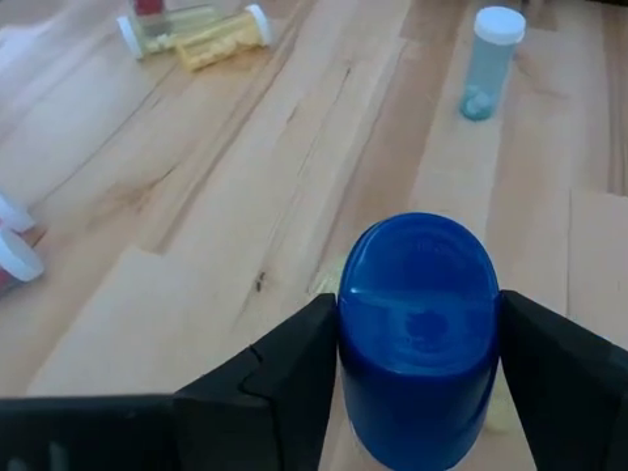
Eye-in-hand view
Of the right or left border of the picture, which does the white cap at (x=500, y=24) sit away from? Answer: left
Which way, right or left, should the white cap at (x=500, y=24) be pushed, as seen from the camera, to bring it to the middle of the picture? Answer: left
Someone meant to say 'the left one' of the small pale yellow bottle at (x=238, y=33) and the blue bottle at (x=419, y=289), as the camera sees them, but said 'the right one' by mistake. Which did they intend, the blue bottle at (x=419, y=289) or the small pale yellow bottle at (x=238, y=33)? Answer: the small pale yellow bottle
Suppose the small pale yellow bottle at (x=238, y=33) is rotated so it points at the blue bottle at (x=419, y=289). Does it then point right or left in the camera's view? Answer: right
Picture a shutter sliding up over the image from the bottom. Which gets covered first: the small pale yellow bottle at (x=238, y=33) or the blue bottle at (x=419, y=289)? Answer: the blue bottle
